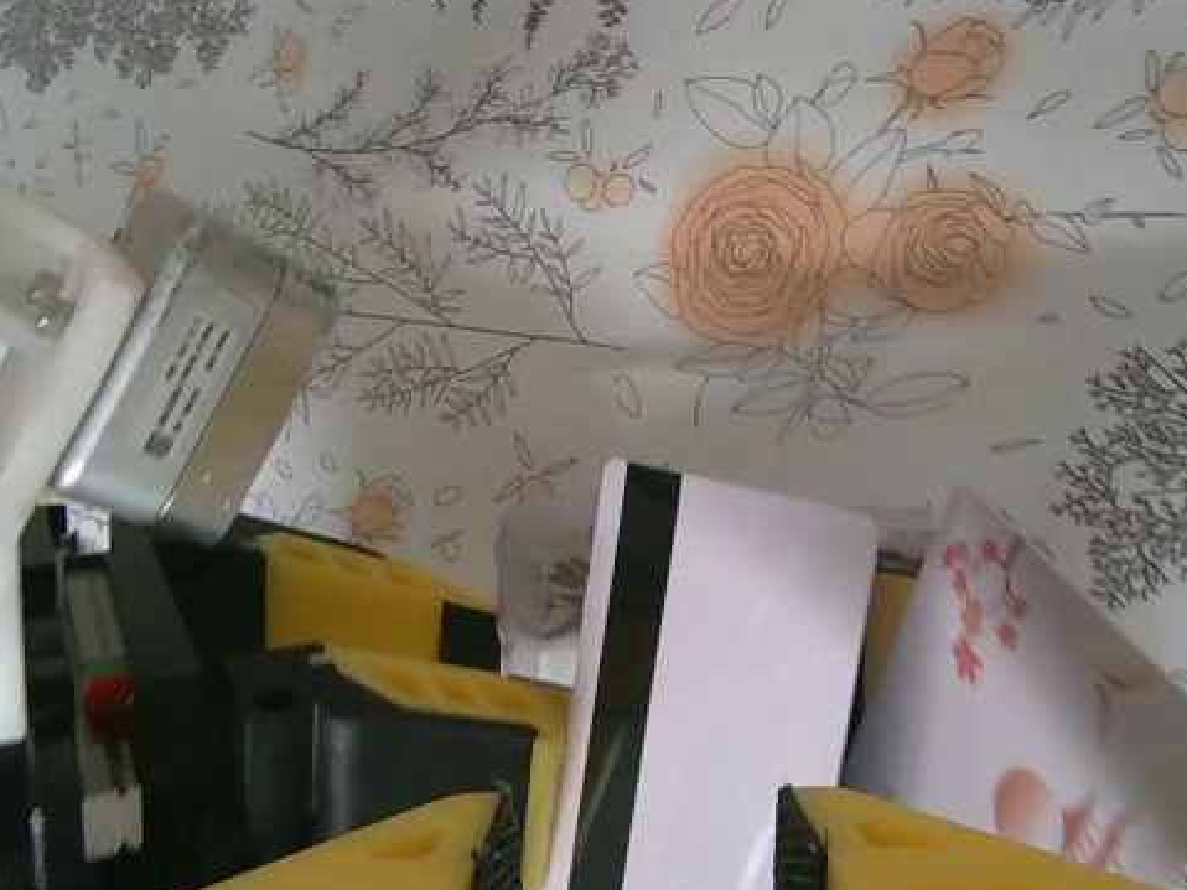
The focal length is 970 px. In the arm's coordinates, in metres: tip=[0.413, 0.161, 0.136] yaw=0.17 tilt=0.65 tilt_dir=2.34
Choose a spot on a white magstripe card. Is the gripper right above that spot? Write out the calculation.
White magstripe card: pixel (714, 715)
Where the gripper would land: (786, 736)
Gap right in the image ~ -0.012 m
Gap up in the image ~ 0.002 m
Image right, in the arm's axes = (cos(yaw), sin(yaw)) = (cos(0.17), sin(0.17)) = (0.986, 0.169)
Image up, in the arm's axes = (-sin(yaw), cos(yaw)) = (-0.169, 0.986)
Move = gap right * image right + gap up * image up = -0.012 * (0.986, 0.169) + 0.002 * (-0.169, 0.986) = (-0.012, 0.000) m
New position = tip + move = (0.413, 0.161) + (-0.012, 0.000) = (0.401, 0.161) m
Length of the move = sqrt((-0.012)**2 + 0.000**2) = 0.012 m
Lined up (within 0.02 m)? 0.012 < 0.02, so yes
